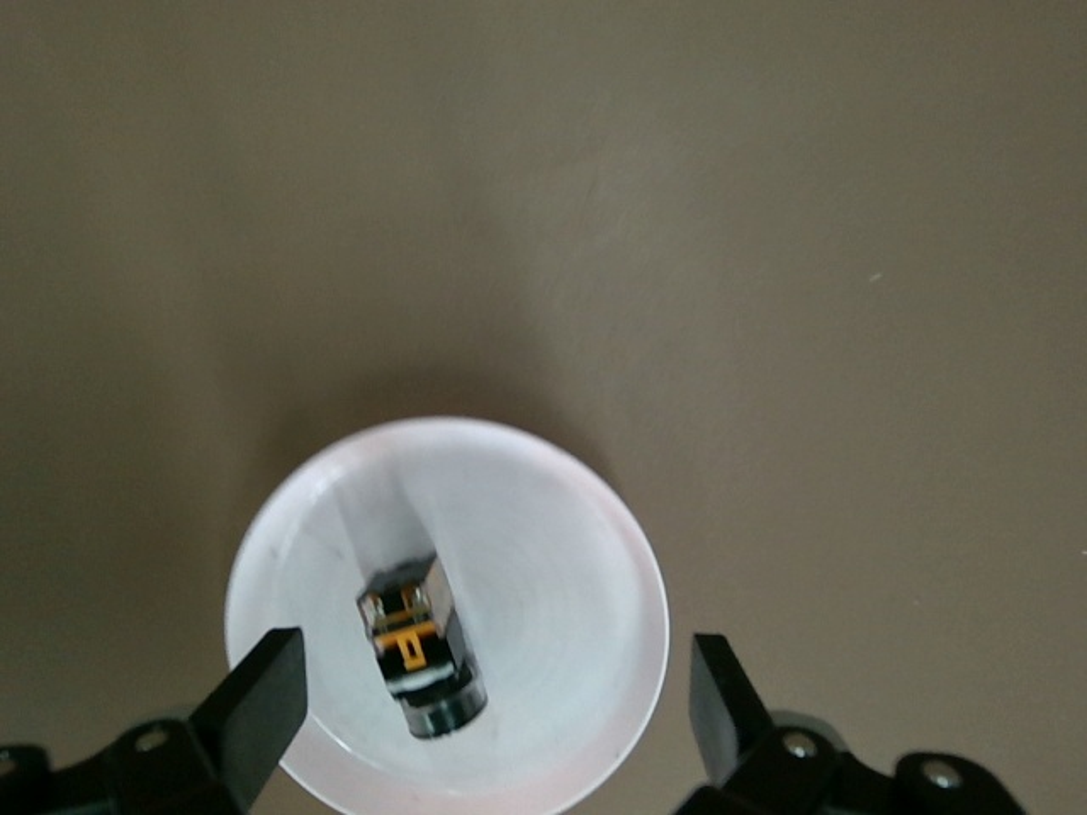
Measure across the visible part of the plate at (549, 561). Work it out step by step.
Actual size ≈ 18.4 cm
Opposite edges: (226, 616), (666, 616)
Size in the image = 666 - 226 = 440 px
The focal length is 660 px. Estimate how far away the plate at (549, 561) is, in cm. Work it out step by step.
Distance = focal length * actual size / size in the image = 660 * 18.4 / 440 = 27.6 cm
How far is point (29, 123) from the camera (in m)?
0.264
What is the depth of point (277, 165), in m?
0.268
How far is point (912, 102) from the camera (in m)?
0.268
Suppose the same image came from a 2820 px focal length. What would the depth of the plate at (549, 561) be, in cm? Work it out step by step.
Distance = focal length * actual size / size in the image = 2820 * 18.4 / 440 = 117.9 cm
